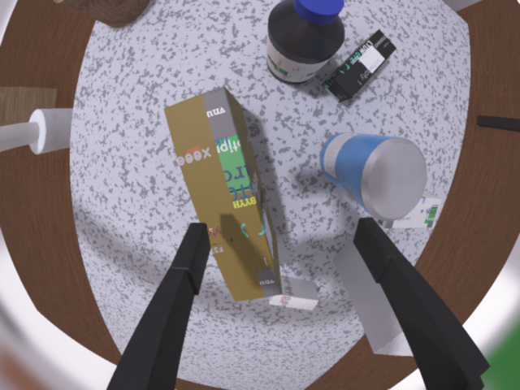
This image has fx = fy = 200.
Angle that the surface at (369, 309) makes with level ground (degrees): 90
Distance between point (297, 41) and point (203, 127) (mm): 91
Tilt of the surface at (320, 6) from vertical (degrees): 90
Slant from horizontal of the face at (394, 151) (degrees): 0
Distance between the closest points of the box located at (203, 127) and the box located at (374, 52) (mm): 99
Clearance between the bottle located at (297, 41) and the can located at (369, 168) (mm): 72
